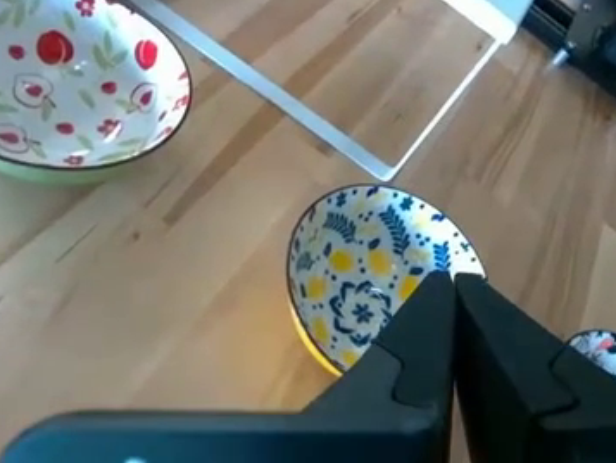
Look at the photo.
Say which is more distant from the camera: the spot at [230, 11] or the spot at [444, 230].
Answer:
spot at [230, 11]
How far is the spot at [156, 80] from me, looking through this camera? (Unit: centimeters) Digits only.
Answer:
33.5
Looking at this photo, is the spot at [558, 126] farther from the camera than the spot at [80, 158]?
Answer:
Yes
